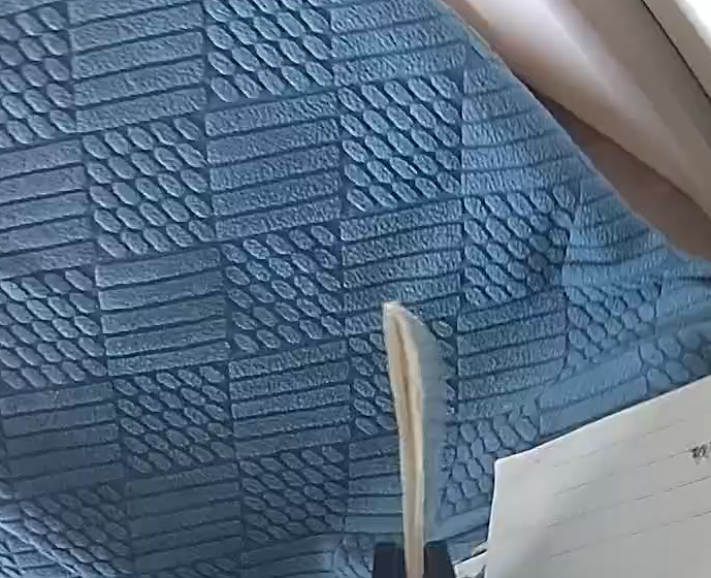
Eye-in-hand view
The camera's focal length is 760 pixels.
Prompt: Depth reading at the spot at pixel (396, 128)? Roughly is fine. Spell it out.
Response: Three hundred thirty-eight millimetres

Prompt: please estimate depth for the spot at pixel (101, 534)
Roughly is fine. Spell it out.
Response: Three hundred eighty-five millimetres

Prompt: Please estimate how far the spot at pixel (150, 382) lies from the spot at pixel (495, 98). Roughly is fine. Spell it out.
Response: Two hundred sixteen millimetres

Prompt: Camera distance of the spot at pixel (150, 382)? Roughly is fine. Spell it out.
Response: Three hundred sixty-nine millimetres

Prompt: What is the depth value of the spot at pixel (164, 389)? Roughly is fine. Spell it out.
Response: Three hundred seventy-two millimetres

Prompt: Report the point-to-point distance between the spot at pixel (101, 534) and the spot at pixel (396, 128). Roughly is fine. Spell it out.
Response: Two hundred sixty-four millimetres

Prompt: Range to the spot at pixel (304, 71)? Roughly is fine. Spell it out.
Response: Three hundred twenty-five millimetres

